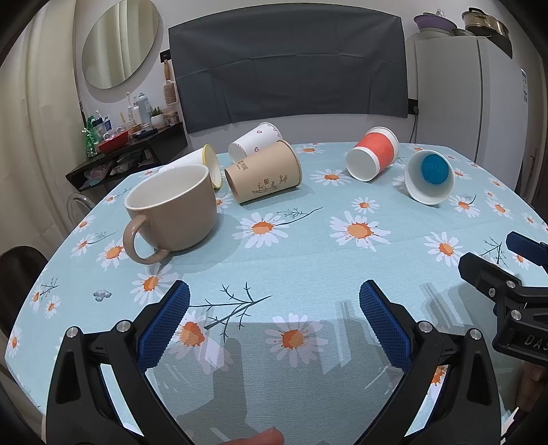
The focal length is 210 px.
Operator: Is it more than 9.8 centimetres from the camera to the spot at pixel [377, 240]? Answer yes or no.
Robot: Yes.
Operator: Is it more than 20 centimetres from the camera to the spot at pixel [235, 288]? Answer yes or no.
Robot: No.
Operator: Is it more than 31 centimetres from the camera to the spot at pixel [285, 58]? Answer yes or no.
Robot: Yes.
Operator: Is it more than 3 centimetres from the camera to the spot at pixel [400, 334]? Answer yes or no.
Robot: Yes.
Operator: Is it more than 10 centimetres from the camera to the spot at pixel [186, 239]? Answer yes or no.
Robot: Yes.
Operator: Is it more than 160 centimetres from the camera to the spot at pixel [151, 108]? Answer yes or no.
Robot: No.
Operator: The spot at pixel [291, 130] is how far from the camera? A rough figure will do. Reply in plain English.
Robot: The spot at pixel [291, 130] appears at a camera distance of 95 centimetres.
